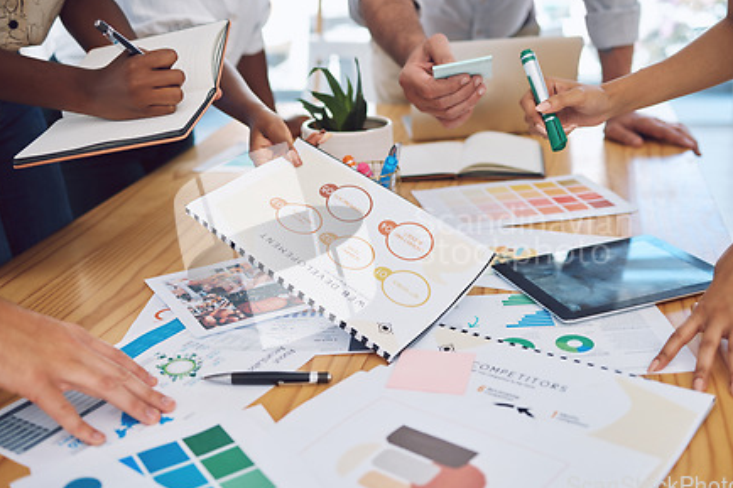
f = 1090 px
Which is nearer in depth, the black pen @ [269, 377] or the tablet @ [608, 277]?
The black pen is closest.

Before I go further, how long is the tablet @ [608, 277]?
It comes to about 24.9 cm.

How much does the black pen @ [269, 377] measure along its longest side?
Around 13.0 cm long.

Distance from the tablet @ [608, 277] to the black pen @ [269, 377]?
About 42.7 cm apart.

